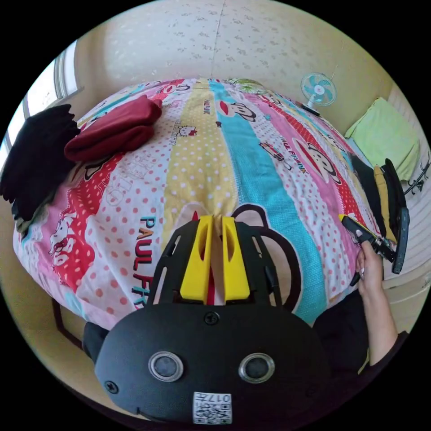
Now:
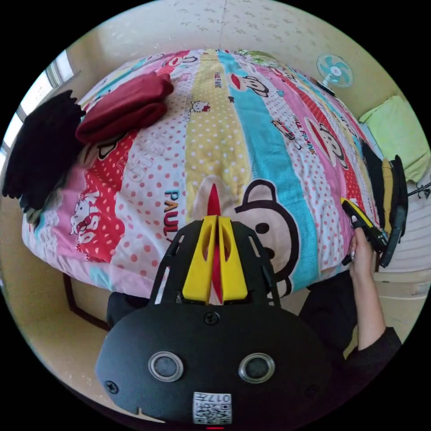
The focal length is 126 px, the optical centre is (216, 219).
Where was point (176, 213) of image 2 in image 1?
[149, 241]
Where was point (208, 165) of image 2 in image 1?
[190, 189]
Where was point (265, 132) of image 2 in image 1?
[252, 154]
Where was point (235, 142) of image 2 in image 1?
[220, 165]
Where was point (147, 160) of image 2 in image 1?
[126, 183]
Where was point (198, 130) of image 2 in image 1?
[182, 153]
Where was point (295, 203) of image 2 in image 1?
[290, 226]
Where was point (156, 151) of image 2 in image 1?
[137, 174]
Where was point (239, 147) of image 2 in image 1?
[225, 170]
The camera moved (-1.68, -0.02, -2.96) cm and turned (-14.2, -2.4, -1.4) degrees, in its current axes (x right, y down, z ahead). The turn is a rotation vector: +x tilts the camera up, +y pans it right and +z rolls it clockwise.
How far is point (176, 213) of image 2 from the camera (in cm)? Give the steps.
Same point in image 1: (149, 241)
Lens distortion: too large to triangulate
Depth ≈ 17.5 cm
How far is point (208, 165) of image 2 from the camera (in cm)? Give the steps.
Same point in image 1: (190, 189)
Lens distortion: small
Corrected for the turn = (190, 189) rotated by (14.2, 2.4, 1.4) degrees = (194, 153)
Disparity in x = 194 − 208 = -14 px
Pixels from centre = 194 − 216 = -22 px
Depth = (focal length × move right − pixels from centre × move ahead) / disparity = (126 × (-1.68) − (-22) × (-2.96)) / (-14) = (-211.68 − 65.12) / (-14) = -276.8 / (-14) = 19.8 cm
